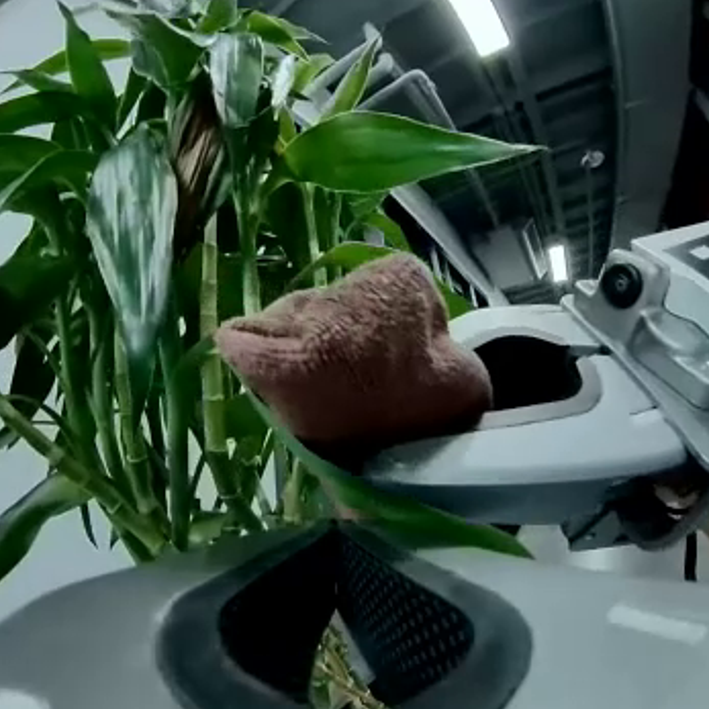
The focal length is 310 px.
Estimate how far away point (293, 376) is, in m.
0.065
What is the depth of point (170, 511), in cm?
21.7
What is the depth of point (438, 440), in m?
0.084
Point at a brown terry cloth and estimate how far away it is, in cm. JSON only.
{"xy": [360, 364], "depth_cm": 6.6}
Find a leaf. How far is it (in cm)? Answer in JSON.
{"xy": [350, 150], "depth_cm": 18.9}
